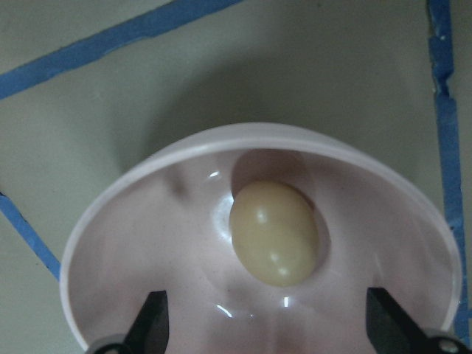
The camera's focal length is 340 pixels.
**What's the horizontal offset of the egg at <273, 226> from the tool tip in this view? Measure in mm. Format: JSON Count right as positive.**
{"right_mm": 4}

